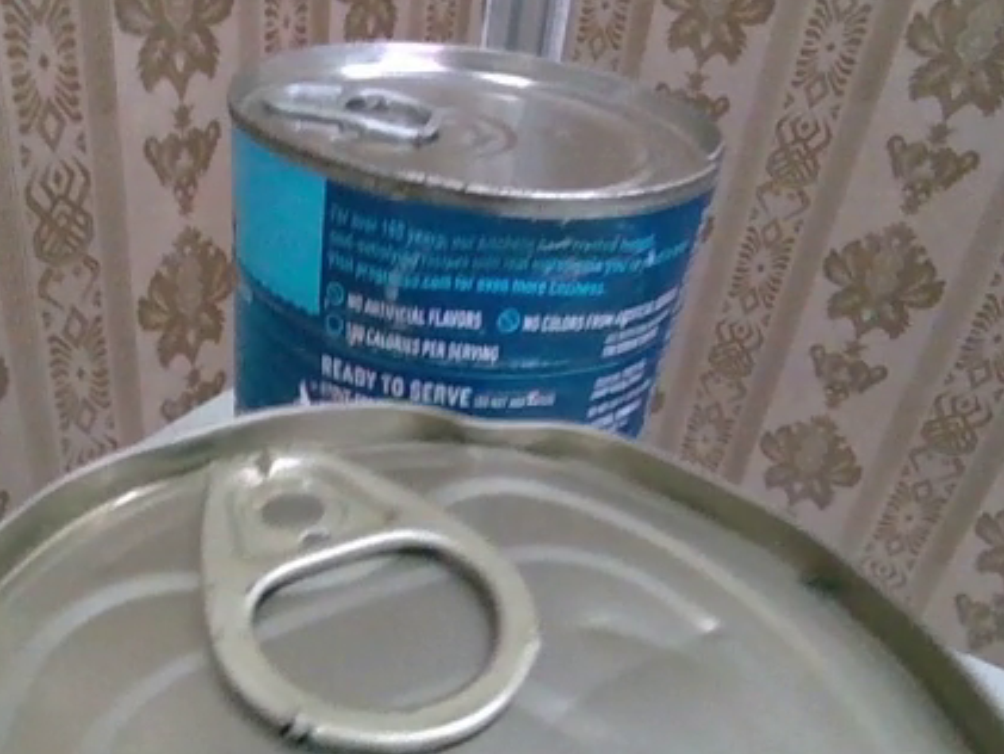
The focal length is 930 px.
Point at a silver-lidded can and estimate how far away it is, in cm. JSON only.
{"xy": [470, 223], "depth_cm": 13.0}
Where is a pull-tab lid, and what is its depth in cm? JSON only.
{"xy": [461, 122], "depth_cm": 15.1}
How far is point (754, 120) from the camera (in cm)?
56.3
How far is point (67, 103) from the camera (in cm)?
36.5
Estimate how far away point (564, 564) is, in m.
0.089
